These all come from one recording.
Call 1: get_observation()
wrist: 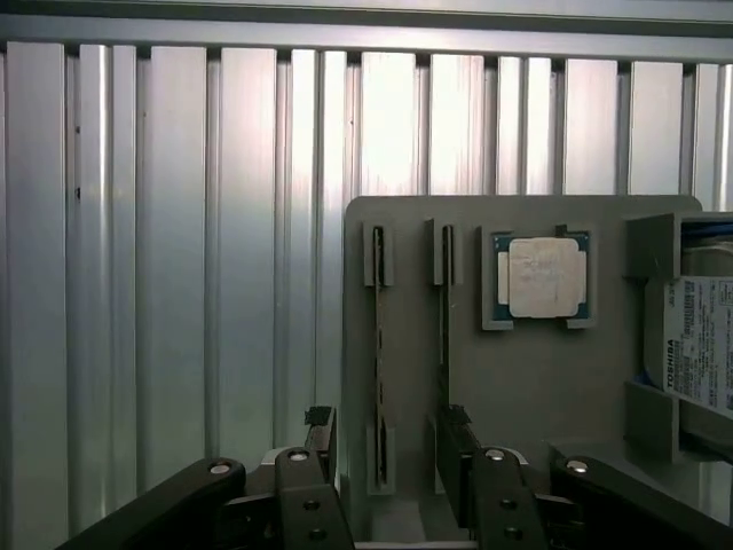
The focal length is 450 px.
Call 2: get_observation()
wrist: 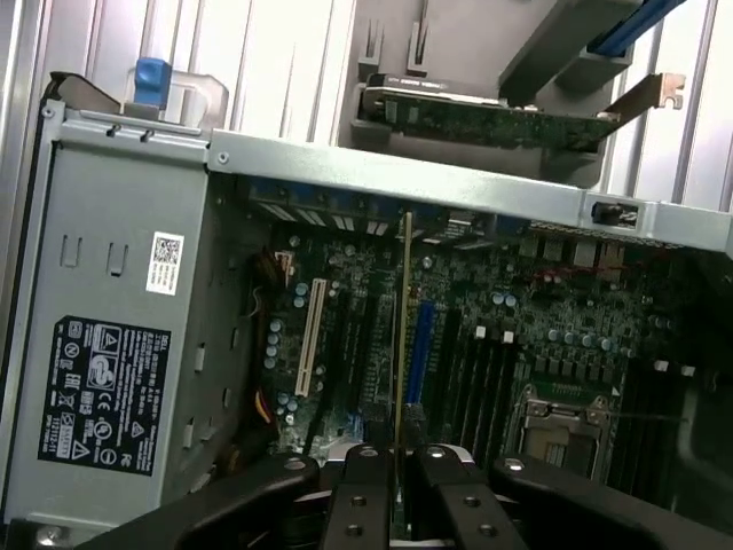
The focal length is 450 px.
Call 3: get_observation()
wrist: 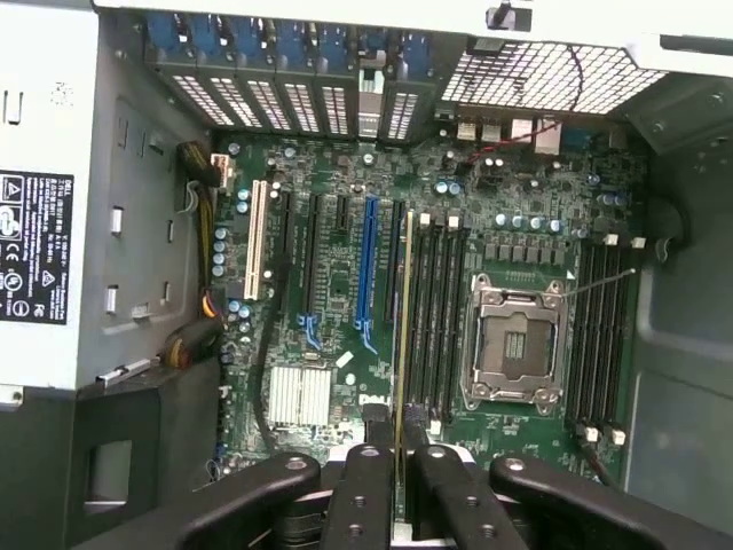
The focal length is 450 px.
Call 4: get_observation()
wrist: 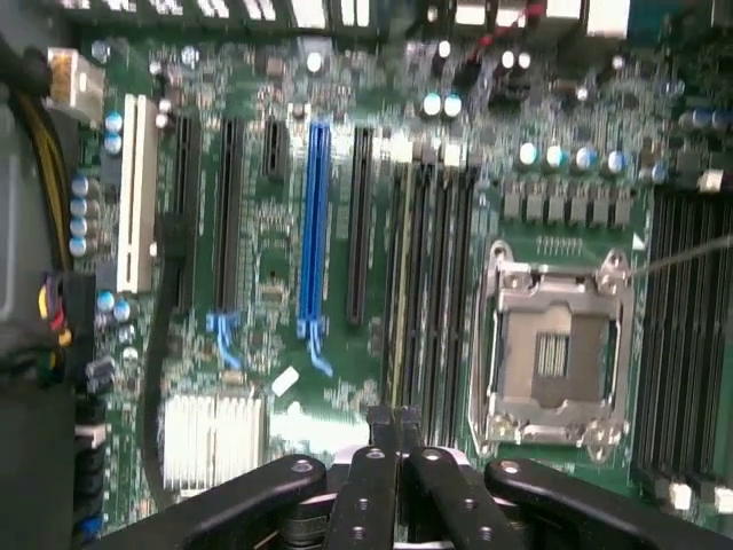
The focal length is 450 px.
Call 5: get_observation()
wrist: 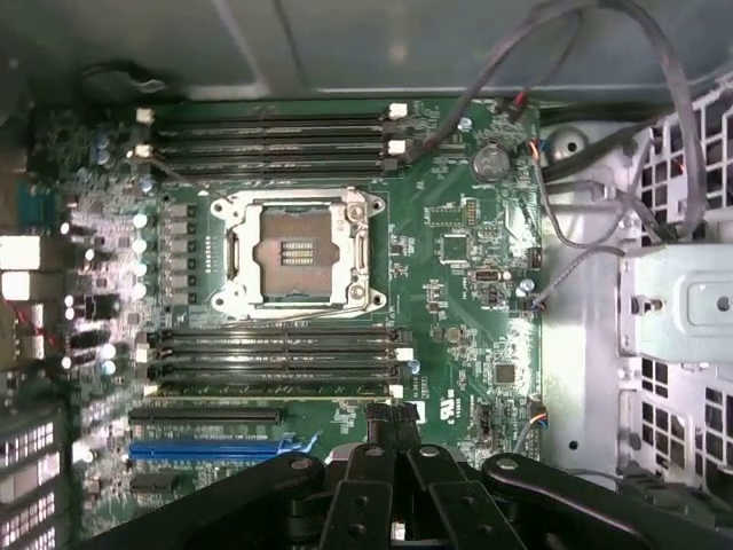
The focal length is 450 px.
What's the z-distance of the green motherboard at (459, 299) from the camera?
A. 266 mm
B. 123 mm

A

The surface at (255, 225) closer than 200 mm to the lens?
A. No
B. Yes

A

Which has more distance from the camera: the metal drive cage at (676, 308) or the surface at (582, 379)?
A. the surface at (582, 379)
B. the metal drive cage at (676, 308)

A

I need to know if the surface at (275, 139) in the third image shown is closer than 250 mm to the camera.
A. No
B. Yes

A

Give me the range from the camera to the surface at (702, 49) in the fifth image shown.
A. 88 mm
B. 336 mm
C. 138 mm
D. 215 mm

D

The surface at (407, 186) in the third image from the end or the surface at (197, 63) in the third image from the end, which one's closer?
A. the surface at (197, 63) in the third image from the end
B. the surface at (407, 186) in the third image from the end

A

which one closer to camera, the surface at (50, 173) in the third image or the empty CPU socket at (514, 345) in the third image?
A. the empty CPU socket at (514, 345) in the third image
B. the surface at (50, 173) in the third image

B

